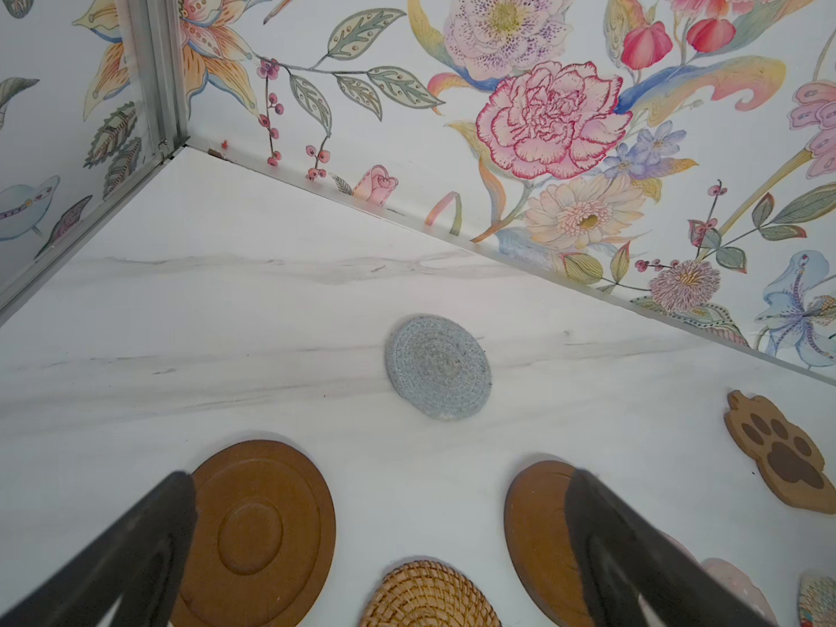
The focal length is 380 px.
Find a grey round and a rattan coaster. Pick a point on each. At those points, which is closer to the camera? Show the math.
Grey round: at (437, 363), depth: about 37.8 cm
Rattan coaster: at (426, 594), depth: about 25.7 cm
Depths: 25.7 < 37.8
Closer to the camera: rattan coaster
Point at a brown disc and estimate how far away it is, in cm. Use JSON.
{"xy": [259, 561], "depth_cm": 24.1}
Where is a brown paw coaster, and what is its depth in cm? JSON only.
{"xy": [770, 438], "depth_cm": 43.2}
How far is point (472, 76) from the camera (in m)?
0.416
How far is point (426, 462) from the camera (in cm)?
31.5
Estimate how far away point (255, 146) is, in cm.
51.4
